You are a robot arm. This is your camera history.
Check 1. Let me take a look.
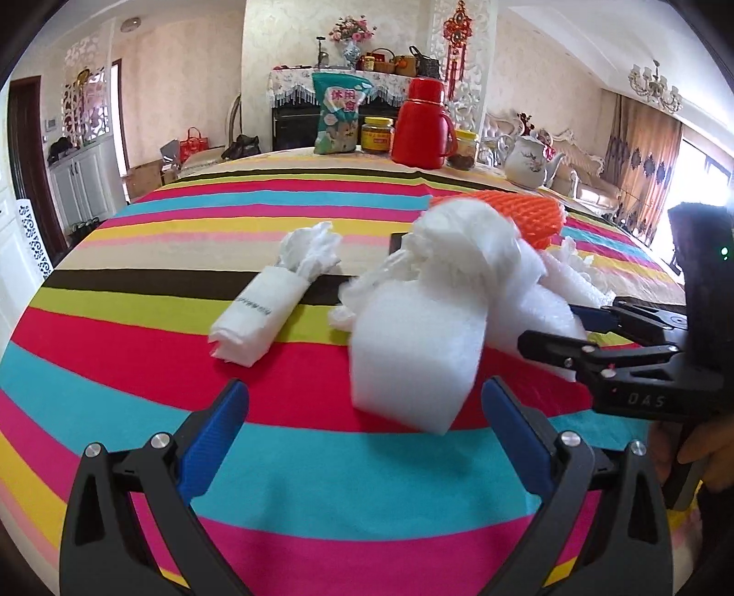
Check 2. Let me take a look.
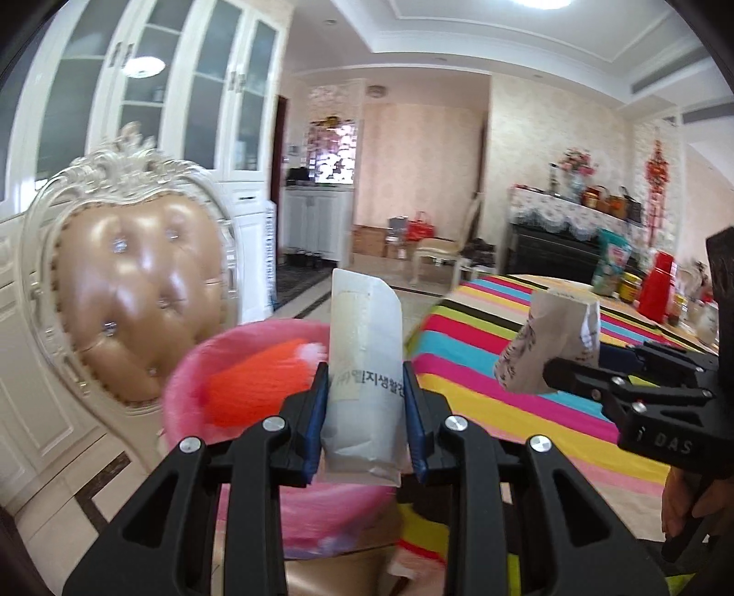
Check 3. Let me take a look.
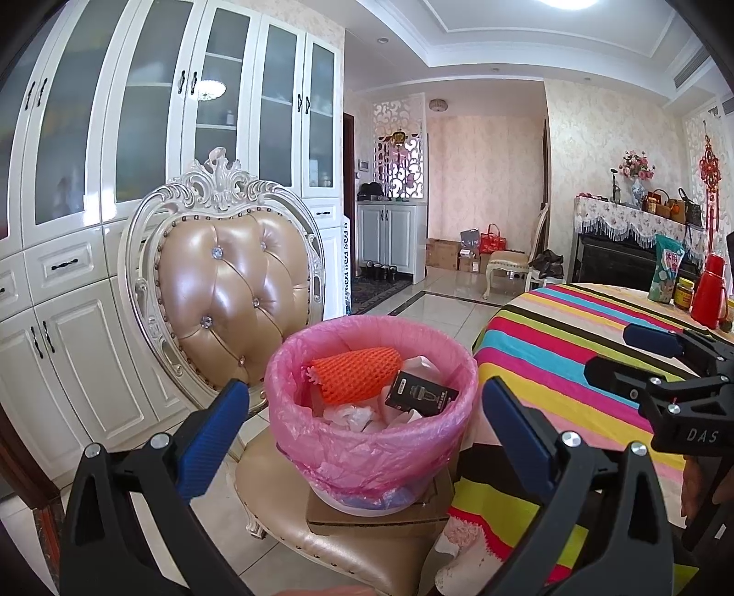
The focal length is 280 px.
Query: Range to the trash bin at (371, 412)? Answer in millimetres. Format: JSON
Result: {"value_mm": 361}
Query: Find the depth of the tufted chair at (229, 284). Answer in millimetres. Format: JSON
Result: {"value_mm": 503}
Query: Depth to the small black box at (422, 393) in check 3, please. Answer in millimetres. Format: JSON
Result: {"value_mm": 325}
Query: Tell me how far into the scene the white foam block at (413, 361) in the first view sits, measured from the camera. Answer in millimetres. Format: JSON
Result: {"value_mm": 119}
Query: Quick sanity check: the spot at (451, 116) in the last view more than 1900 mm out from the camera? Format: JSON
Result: {"value": true}
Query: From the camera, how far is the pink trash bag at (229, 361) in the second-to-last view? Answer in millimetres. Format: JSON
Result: {"value_mm": 299}
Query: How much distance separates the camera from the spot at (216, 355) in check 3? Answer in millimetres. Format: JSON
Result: {"value_mm": 483}
